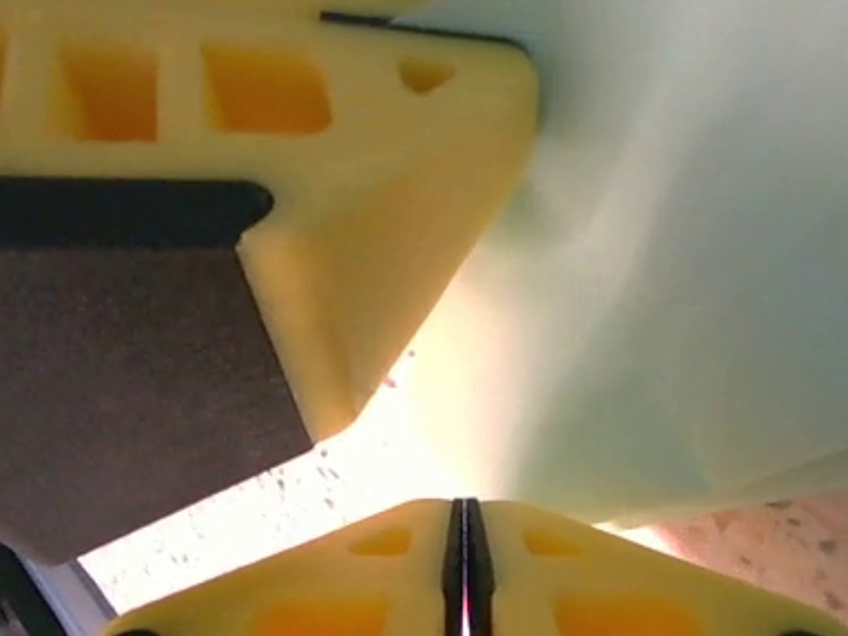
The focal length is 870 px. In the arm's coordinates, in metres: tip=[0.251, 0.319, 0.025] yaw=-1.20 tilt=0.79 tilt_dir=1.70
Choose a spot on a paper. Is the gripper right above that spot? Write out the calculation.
Paper: pixel (835, 200)
Going straight down, the gripper lands at: (566, 475)
Gap right in the image ~ 0.029 m
Gap up in the image ~ 0.040 m
Image right, in the arm's axes = (cos(yaw), sin(yaw)) = (cos(-1.20), sin(-1.20)) = (0.362, -0.932)
Image up, in the arm's axes = (-sin(yaw), cos(yaw)) = (0.932, 0.362)
Move = gap right * image right + gap up * image up = 0.029 * (0.362, -0.932) + 0.040 * (0.932, 0.362) = (0.048, -0.013) m
Goal = tip + move = (0.251, 0.319) + (0.048, -0.013) = (0.299, 0.306) m
Length of the move = sqrt(0.048**2 + (-0.013)**2) = 0.050 m
Lined up (within 0.02 m)? 0.050 >= 0.02, so no
